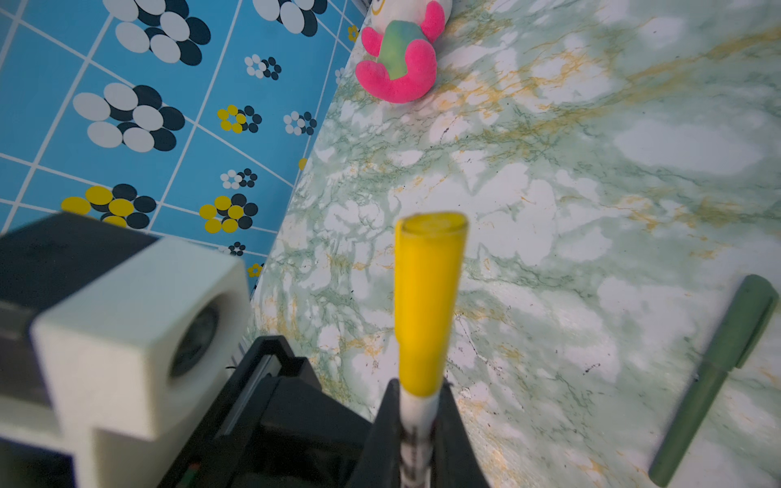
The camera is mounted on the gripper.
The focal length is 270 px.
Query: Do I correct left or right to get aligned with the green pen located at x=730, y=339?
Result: Right
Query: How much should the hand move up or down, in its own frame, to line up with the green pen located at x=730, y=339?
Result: Down by 1.6 inches
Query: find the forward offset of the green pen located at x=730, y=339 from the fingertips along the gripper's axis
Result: Around 2.3 inches
